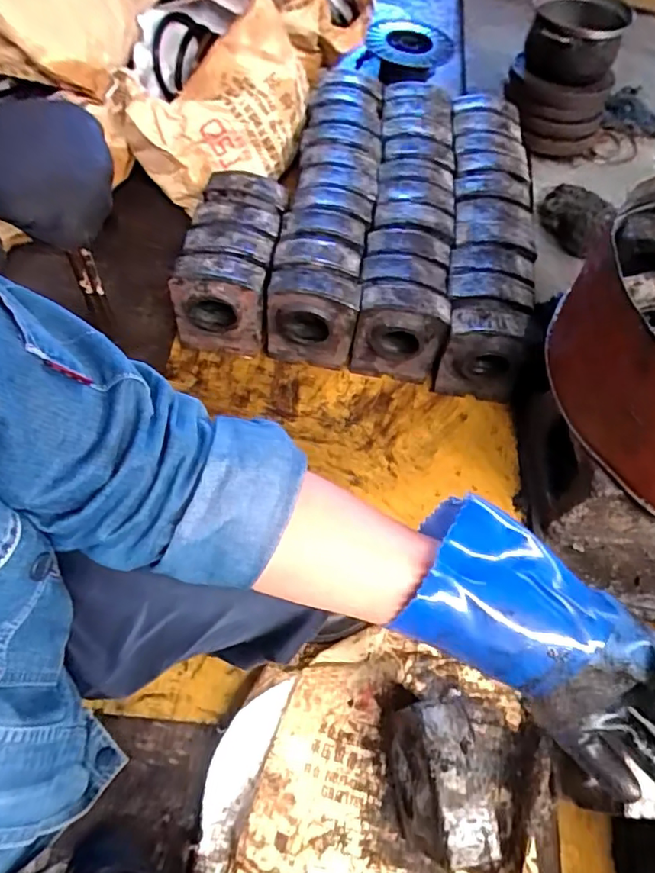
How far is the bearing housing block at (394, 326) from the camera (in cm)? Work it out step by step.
Endpoints: (408, 283), (392, 377)
Real size ≈ 17.3 cm
Size in the image = √((408 - 392)² + (377 - 283)²) = 95 px
Focal length ≈ 570 px
Distance from the camera = focal length × real size / size in the image = 570 × 17.3 / 95 = 103.8 cm
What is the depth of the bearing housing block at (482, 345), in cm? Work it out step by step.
Endpoints: (498, 301), (473, 396)
Real size ≈ 17.6 cm
Size in the image = √((498 - 473)² + (396 - 301)²) = 98 px
Distance from the camera = focal length × real size / size in the image = 570 × 17.6 / 98 = 102.4 cm
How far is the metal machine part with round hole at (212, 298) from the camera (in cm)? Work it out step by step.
Endpoints: (215, 254), (215, 350)
Real size ≈ 17.4 cm
Size in the image = 350 - 254 = 96 px
Distance from the camera = focal length × real size / size in the image = 570 × 17.4 / 96 = 103.3 cm
